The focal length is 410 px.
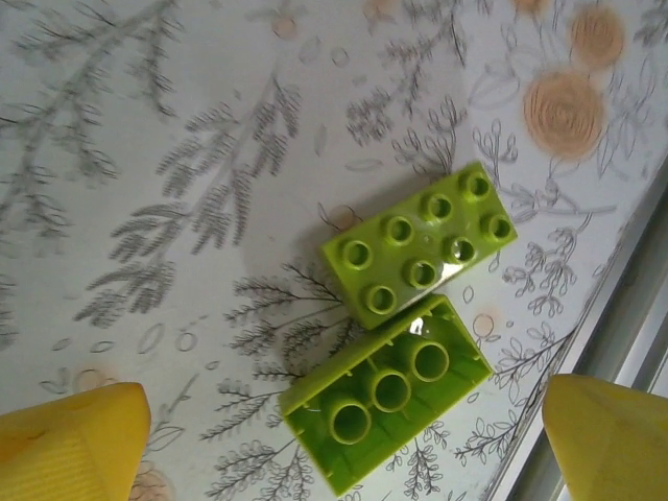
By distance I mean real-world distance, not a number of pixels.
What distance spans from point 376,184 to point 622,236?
0.111m

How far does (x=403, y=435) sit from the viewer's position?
128 millimetres

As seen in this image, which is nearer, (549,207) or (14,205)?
(14,205)

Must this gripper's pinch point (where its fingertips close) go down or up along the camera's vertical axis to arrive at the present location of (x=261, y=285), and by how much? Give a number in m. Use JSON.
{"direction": "up", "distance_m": 0.022}

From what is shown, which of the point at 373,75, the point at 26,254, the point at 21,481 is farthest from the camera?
the point at 373,75

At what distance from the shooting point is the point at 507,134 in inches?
6.47

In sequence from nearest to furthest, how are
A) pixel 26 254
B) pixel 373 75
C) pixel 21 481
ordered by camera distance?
pixel 21 481, pixel 26 254, pixel 373 75

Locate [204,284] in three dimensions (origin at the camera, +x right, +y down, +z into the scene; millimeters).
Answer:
(-46, 11, 139)

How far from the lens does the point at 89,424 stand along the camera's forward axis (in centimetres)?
7.5

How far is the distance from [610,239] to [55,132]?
8.43 inches

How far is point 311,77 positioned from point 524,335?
0.129 meters

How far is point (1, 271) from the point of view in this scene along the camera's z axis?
127 mm

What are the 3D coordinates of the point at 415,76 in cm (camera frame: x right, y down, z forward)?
(3.1, -6.8, 15.8)

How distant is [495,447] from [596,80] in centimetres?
15.9

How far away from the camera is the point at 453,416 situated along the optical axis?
0.503ft

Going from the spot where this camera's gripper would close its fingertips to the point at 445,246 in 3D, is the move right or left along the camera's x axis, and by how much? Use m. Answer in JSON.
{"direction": "right", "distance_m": 0.034}

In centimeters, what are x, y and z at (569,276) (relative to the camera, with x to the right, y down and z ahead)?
(9.5, 1.0, 16.6)

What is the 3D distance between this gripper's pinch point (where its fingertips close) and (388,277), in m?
0.048

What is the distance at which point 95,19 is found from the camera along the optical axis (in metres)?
0.136

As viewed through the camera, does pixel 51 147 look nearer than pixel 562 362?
Yes

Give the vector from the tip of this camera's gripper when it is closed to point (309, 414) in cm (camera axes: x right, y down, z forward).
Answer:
(-1.1, 1.7, 3.3)

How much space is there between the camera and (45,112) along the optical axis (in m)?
0.132

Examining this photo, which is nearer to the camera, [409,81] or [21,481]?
[21,481]

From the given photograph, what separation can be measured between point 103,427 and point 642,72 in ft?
0.775

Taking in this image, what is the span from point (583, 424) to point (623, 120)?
153mm

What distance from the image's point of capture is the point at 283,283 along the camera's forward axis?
0.144m

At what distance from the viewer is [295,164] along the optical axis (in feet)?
0.483
